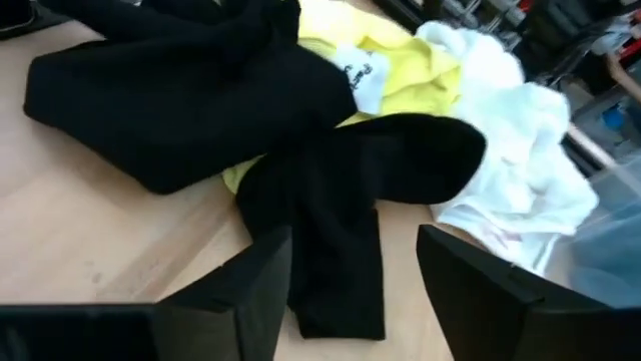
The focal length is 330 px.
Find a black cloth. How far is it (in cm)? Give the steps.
Pixel: (196, 91)
Edge pixels: (26, 96), (352, 96)
Span in pixels = 352 - 26 = 326 px
Real span ≈ 18.1 cm
Depth = focal length · real span / span in pixels = 330 · 18.1 / 326 = 18.3 cm
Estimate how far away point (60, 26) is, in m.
0.231
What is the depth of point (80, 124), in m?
0.169
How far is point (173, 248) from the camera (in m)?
0.193
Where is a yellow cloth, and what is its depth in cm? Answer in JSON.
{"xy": [422, 84], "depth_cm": 26.3}
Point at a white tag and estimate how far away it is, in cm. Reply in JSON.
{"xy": [364, 64], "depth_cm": 24.5}
